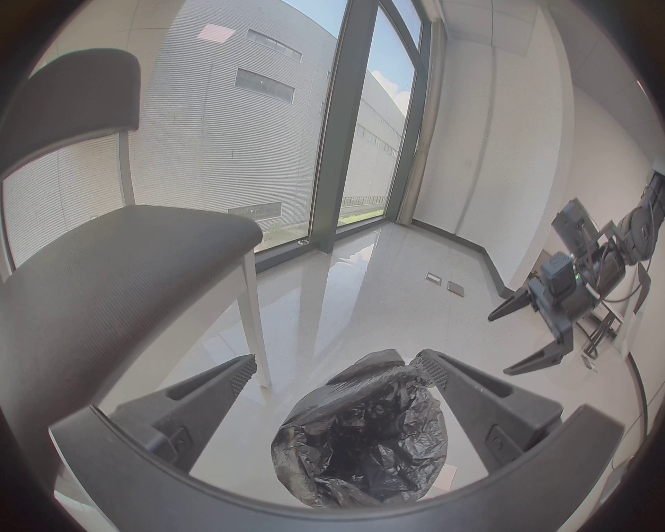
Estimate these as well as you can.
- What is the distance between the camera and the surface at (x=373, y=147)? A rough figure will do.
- 134 cm
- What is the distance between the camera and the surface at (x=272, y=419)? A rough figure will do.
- 35 cm
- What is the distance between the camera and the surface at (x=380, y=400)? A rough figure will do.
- 26 cm
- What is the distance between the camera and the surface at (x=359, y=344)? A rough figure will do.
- 60 cm
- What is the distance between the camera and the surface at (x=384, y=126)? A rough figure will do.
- 135 cm
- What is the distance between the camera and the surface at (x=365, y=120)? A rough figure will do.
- 109 cm
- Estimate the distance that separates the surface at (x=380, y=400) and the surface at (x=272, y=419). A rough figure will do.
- 29 cm
